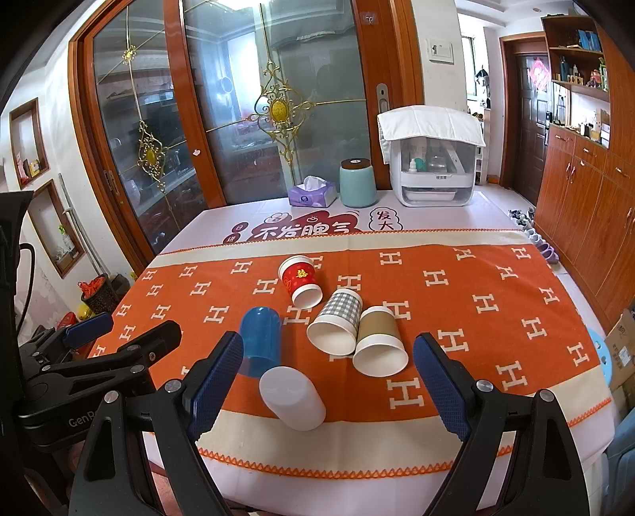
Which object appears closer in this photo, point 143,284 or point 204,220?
point 143,284

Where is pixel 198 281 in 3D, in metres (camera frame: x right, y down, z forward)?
(-0.335, 0.022, 0.566)

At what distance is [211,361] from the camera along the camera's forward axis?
8.8 cm

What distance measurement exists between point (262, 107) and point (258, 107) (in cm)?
1.7

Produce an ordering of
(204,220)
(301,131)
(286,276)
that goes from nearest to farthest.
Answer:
1. (286,276)
2. (301,131)
3. (204,220)

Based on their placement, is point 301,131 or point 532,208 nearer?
point 301,131

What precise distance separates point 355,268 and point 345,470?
15.29 inches

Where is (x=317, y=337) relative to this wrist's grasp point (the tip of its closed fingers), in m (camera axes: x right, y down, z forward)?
(-0.017, 0.063, 0.236)

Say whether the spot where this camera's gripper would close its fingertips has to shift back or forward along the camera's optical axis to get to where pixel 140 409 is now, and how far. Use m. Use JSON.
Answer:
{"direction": "back", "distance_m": 0.070}

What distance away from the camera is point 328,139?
2.601 ft

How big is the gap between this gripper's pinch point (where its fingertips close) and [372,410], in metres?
0.227

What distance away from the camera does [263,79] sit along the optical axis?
637 millimetres

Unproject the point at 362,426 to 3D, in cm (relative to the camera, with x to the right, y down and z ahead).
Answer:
(4.5, 20.3, 27.3)

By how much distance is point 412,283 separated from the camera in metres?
0.462

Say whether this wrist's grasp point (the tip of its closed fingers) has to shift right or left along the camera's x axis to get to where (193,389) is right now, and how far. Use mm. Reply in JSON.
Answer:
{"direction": "left", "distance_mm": 50}

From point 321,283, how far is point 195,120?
2.694 feet

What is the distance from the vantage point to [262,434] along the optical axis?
0.907 ft

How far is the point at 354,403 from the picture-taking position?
301 mm

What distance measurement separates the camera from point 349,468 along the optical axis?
230 millimetres

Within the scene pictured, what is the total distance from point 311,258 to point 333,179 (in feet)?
1.530

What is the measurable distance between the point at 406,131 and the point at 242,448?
0.754 metres

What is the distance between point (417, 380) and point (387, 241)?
0.356 metres

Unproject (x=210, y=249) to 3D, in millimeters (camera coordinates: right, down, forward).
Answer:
(-358, -73, 683)

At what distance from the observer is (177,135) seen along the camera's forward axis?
802 millimetres

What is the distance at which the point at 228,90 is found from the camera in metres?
0.663

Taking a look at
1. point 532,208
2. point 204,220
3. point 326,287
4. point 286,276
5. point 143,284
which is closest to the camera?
point 286,276
